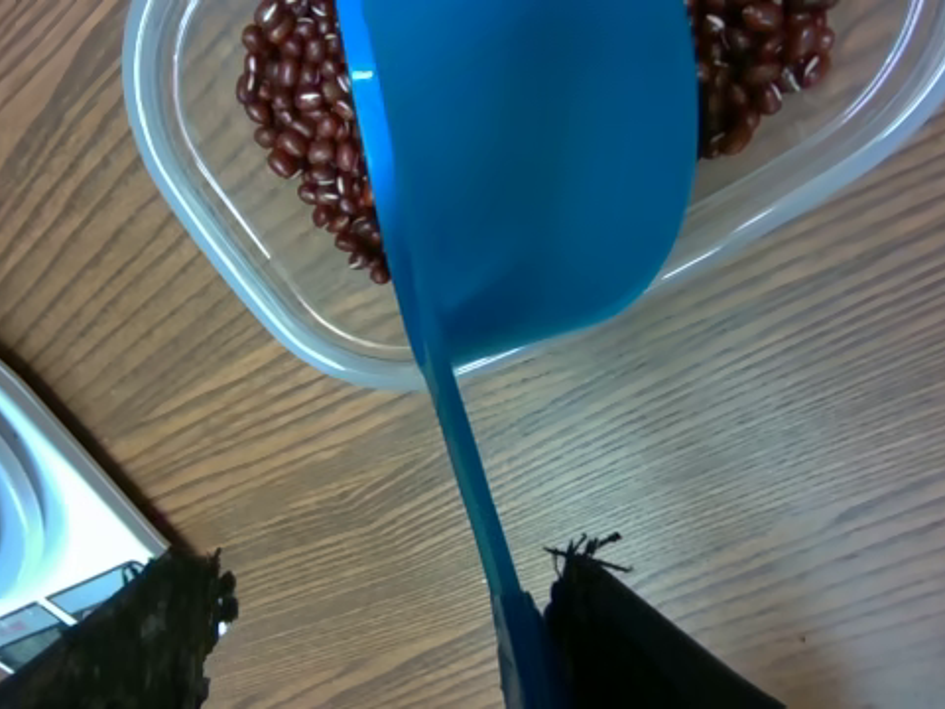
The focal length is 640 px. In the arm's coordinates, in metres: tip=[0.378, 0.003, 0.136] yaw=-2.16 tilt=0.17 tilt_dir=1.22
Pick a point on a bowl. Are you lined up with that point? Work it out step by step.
Bowl: pixel (910, 40)
Where the gripper would land: (459, 269)
Gap right in the picture ≈ 0.083 m
Gap up in the picture ≈ 0.074 m
Picture right, in the arm's axes = (cos(yaw), sin(yaw)) = (cos(-2.16), sin(-2.16)) = (-0.556, -0.831)
Picture up, in the arm's axes = (-sin(yaw), cos(yaw)) = (0.831, -0.556)
Move = gap right × picture right + gap up × picture up = 0.083 × (-0.556, -0.831) + 0.074 × (0.831, -0.556) = (0.015, -0.110) m
New position = tip + move = (0.378, 0.003) + (0.015, -0.110) = (0.393, -0.107) m
Length of the move = √(0.015² + (-0.110)²) = 0.111 m
Lined up (within 0.02 m)? 0.111 ≥ 0.02, so no
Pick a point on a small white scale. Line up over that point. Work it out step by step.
Small white scale: pixel (77, 540)
Where the gripper would land: (459, 269)
Gap right in the picture ≈ -0.163 m
Gap up in the picture ≈ -0.132 m
Picture right, in the arm's axes = (cos(yaw), sin(yaw)) = (cos(-2.16), sin(-2.16)) = (-0.556, -0.831)
Picture up, in the arm's axes = (-sin(yaw), cos(yaw)) = (0.831, -0.556)
Move = gap right × picture right + gap up × picture up = -0.163 × (-0.556, -0.831) + (-0.132) × (0.831, -0.556) = (-0.019, 0.209) m
New position = tip + move = (0.378, 0.003) + (-0.019, 0.209) = (0.359, 0.212) m
Length of the move = √((-0.019)² + 0.209²) = 0.210 m
Lined up to begin with (within 0.02 m)? 0.210 ≥ 0.02, so no
